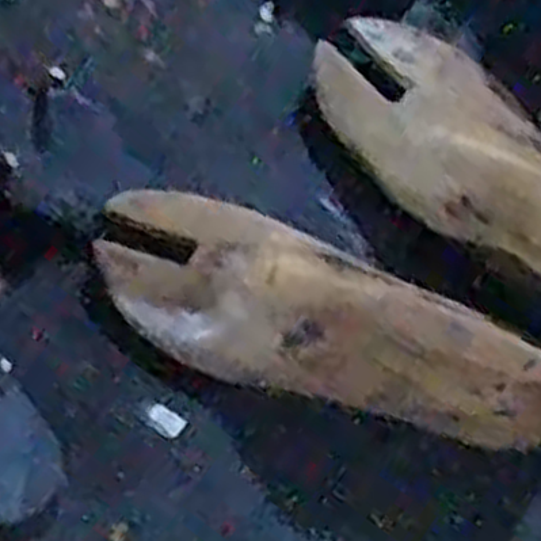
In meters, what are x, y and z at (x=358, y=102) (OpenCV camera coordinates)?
(0.043, -0.081, 0.533)

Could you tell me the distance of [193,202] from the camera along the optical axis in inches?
21.33

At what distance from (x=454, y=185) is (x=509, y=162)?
30 millimetres

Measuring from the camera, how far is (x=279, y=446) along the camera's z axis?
0.521m

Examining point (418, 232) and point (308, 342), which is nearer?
point (308, 342)

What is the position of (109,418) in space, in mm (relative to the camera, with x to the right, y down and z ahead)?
(-79, 73, 530)

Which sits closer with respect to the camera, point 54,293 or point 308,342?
point 308,342

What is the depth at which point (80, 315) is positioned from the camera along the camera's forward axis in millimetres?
539

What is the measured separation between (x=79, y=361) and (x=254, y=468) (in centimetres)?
10.2

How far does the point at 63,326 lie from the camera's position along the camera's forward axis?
53.9cm

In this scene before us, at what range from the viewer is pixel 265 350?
0.503 meters

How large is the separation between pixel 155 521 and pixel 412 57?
10.32 inches

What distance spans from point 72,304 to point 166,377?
0.059 metres

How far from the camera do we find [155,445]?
526 mm

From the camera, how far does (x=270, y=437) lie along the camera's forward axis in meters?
0.521

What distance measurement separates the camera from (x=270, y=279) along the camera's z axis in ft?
1.581

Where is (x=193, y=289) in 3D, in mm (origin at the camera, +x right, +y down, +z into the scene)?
(-37, 9, 523)

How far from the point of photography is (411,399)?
0.488 m

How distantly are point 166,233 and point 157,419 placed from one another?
9.1 centimetres
